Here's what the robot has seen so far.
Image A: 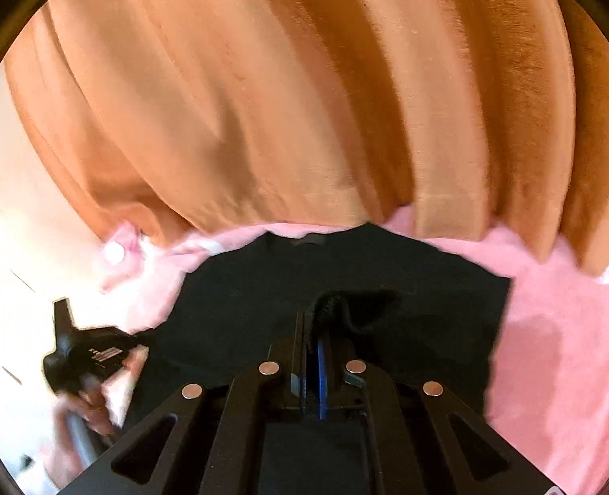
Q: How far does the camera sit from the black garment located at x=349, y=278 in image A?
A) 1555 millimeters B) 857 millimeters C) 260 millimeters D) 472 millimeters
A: C
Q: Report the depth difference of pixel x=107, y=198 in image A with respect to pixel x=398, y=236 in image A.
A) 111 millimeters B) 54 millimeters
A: A
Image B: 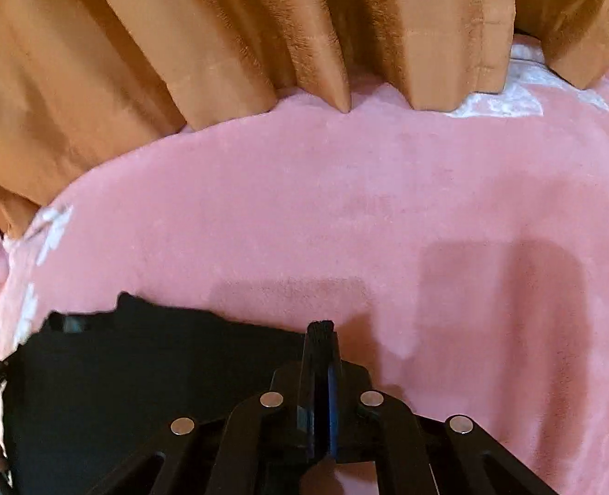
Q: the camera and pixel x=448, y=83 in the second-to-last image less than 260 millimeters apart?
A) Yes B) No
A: A
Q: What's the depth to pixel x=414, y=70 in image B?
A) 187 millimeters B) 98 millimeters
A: A
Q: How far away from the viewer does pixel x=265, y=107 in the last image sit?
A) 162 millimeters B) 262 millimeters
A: B
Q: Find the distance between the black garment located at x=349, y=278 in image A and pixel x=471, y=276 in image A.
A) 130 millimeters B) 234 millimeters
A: A
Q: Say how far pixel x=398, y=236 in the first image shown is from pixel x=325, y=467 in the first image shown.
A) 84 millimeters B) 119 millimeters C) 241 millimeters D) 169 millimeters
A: C
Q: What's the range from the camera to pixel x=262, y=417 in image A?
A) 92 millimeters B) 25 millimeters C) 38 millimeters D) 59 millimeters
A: D
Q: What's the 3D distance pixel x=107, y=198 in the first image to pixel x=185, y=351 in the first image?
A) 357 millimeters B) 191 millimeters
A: A
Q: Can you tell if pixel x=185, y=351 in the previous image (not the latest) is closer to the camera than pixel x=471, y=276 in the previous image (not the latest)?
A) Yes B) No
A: B
